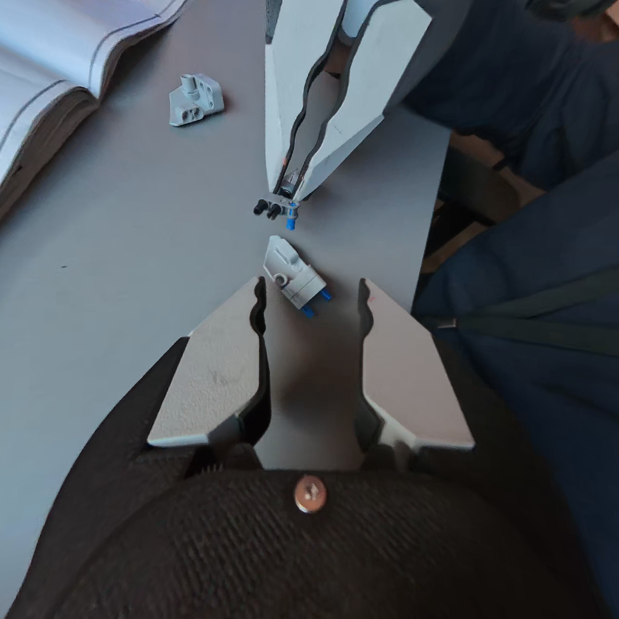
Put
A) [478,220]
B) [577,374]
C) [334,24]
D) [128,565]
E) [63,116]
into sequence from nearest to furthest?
[128,565] → [334,24] → [63,116] → [577,374] → [478,220]

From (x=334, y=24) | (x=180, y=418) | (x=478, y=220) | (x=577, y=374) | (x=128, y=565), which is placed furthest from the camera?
(x=478, y=220)

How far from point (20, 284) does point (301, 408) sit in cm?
14.5

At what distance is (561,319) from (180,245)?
250mm

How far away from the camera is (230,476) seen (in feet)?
0.174

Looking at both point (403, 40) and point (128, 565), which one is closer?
point (128, 565)

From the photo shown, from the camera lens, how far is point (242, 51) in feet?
0.675

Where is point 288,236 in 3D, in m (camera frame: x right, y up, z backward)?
(-0.014, 0.049, -0.178)

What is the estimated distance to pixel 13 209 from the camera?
13.0cm

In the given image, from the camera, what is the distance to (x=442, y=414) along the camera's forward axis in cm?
6.8

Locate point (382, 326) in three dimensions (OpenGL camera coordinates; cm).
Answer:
(2.6, -0.6, -9.7)

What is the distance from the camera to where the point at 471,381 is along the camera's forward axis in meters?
0.076

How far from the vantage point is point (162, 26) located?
0.183m

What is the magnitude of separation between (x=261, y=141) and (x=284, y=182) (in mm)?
60

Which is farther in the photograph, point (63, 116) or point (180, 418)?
point (63, 116)

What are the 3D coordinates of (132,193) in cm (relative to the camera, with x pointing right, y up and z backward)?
(-9.8, 6.5, -15.1)

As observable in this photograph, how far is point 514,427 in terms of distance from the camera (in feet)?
0.212

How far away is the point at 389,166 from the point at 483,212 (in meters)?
0.240

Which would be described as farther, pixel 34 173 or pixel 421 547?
pixel 34 173

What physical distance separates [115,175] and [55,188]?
0.028 meters

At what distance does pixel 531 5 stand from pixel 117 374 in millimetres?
1272

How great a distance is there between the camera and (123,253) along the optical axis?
0.465ft

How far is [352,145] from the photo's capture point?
0.142m
